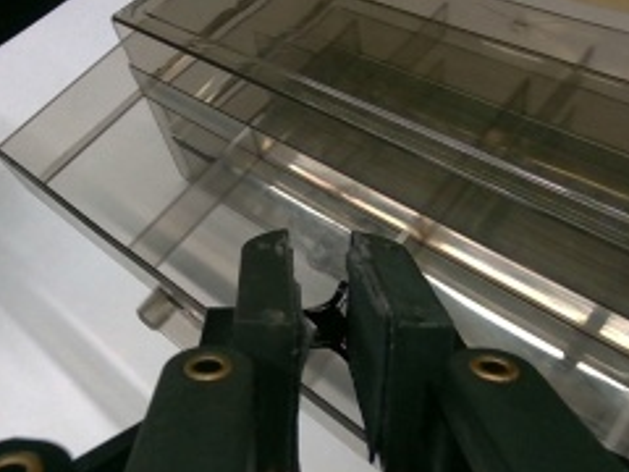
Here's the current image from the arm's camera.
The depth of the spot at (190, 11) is 25.0 cm.
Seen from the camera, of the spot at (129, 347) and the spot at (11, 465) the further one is the spot at (129, 347).
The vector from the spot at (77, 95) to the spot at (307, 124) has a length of 10.0 cm.
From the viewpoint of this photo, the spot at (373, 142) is 17.8 cm away.
